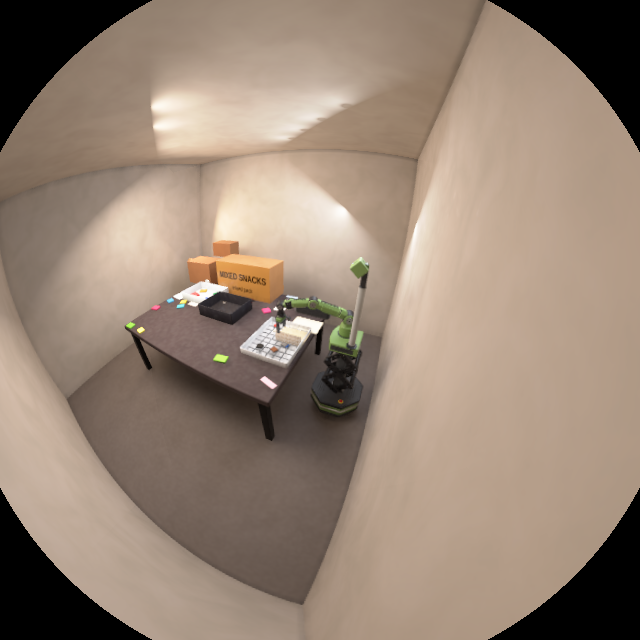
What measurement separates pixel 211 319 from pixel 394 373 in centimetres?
195.6

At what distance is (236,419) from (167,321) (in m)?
1.368

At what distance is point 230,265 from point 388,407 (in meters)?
2.411

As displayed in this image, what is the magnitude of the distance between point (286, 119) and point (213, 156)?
200.7 centimetres

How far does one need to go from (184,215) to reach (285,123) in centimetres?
272.3

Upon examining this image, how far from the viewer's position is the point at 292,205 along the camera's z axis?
289.7 cm

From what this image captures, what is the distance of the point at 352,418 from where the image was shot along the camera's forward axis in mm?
2140

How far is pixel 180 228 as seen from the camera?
3113 millimetres

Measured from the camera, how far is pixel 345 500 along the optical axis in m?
1.336

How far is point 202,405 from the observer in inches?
80.49

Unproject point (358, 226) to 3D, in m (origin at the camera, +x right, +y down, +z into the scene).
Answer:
(0.528, -1.283, 2.770)

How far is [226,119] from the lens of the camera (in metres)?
1.160

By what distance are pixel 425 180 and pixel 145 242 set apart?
379.3 cm

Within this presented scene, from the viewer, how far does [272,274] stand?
2509 millimetres

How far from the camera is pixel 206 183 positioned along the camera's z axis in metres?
3.076

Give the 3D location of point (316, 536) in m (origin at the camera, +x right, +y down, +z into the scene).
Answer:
(-0.027, 1.663, 1.081)

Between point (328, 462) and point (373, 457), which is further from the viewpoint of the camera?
point (328, 462)

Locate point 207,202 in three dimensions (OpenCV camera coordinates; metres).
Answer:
(-2.093, -2.186, 3.266)

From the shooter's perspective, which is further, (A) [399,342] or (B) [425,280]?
(A) [399,342]

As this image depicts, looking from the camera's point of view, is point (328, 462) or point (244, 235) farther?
point (244, 235)

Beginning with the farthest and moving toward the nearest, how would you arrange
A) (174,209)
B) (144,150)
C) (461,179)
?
(174,209) → (144,150) → (461,179)

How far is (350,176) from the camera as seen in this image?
2.452m

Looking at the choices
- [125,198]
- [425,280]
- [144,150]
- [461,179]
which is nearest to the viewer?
[461,179]
